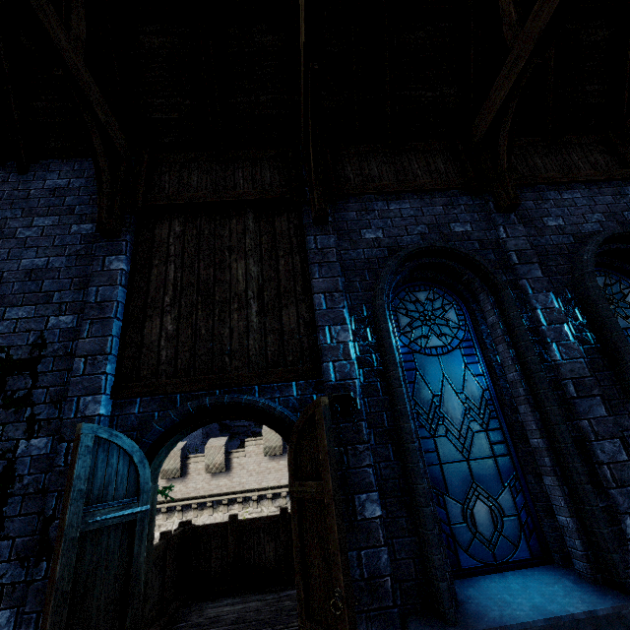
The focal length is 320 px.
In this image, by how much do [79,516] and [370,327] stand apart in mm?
3567

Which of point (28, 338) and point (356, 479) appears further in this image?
point (28, 338)

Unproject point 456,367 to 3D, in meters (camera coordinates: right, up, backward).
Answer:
(2.00, -0.74, -4.45)

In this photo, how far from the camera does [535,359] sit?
3.83m

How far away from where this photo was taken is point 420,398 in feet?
14.0

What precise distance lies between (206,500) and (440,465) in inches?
873

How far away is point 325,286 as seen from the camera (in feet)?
14.3

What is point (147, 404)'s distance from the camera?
3807 millimetres

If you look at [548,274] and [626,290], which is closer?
[548,274]

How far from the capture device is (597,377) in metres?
4.06

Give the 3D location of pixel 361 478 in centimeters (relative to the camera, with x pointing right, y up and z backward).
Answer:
(51, -178, -342)

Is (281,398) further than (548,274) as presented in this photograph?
No

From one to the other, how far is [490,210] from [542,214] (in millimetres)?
904

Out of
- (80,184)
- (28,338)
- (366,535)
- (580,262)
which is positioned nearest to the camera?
(366,535)

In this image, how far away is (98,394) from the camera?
367 cm

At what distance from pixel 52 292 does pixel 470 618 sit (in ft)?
19.6

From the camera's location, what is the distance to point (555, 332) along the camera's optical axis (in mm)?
4223

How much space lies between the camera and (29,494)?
330cm

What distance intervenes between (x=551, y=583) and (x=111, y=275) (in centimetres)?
626

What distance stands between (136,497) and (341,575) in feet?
7.26

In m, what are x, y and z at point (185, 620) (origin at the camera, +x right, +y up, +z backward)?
(-2.03, -4.80, -4.95)

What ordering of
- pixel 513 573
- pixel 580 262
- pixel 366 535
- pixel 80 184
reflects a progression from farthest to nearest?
pixel 80 184, pixel 580 262, pixel 513 573, pixel 366 535

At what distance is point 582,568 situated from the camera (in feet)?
10.6
